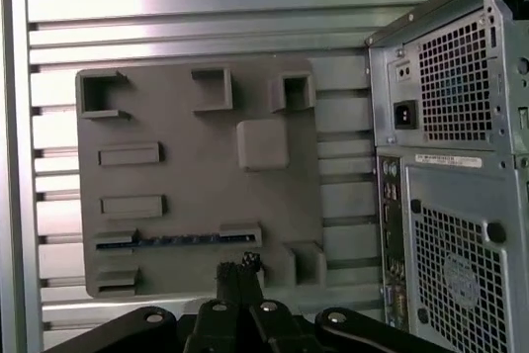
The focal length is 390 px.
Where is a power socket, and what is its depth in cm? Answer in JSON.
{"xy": [405, 115], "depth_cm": 32.4}
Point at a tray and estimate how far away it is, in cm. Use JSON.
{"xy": [184, 171], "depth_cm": 35.6}
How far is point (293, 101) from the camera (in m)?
0.350
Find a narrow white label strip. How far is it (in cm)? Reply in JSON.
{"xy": [445, 162], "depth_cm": 25.1}
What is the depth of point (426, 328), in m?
0.285
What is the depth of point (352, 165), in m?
0.366
